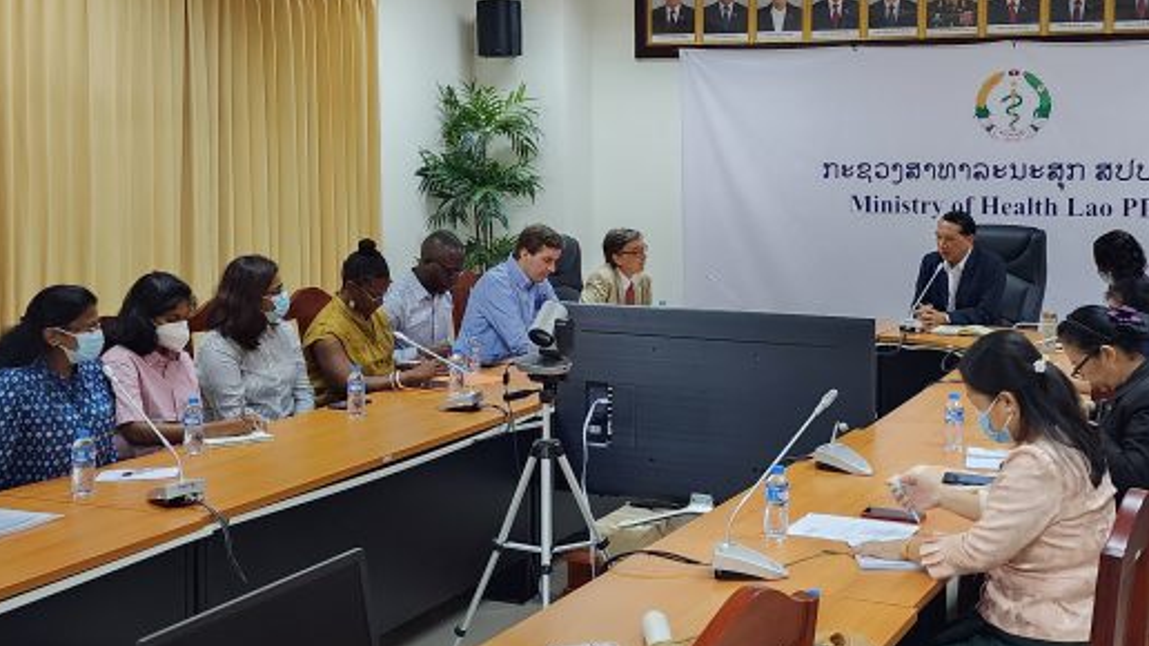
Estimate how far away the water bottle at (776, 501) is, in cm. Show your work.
Edges: (776, 467), (776, 545)
True size across the line of sight ≈ 17.6 cm
Apparent size = 545 - 467 = 78 px
Focal length ≈ 1460 px
Distance from the camera = focal length · true size / apparent size = 1460 · 17.6 / 78 = 329.4 cm
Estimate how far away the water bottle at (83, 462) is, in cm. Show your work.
Edges: (81, 431), (84, 500)
True size across the line of sight ≈ 17.1 cm
Apparent size = √((84 - 81)² + (500 - 431)²) = 69 px
Distance from the camera = focal length · true size / apparent size = 1460 · 17.1 / 69 = 361.8 cm
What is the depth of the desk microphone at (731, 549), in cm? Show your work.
Edges: (827, 390), (770, 579)
True size across the line of sight ≈ 40.7 cm
Apparent size = √((827 - 770)² + (579 - 390)²) = 197 px
Distance from the camera = focal length · true size / apparent size = 1460 · 40.7 / 197 = 301.6 cm
